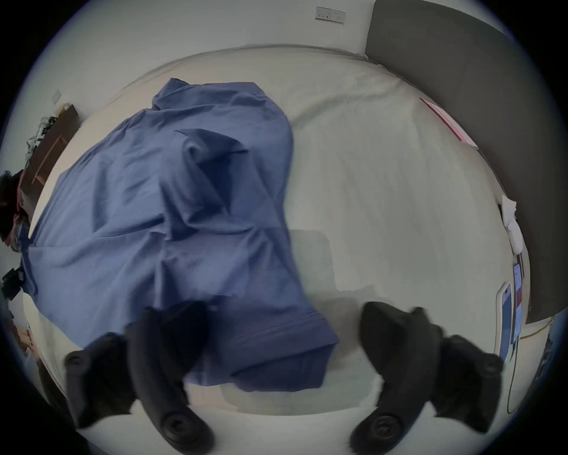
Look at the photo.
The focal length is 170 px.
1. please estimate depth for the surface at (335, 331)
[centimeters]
approx. 9.2 cm
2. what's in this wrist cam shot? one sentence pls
A rumpled blue cloth lies on a bed with a pale sheet and a dark grey headboard, with black gripper parts in the foreground.
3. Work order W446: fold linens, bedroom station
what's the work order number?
W446
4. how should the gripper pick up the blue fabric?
Pinch a raised fold, lift gently
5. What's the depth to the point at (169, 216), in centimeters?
approx. 8.7 cm
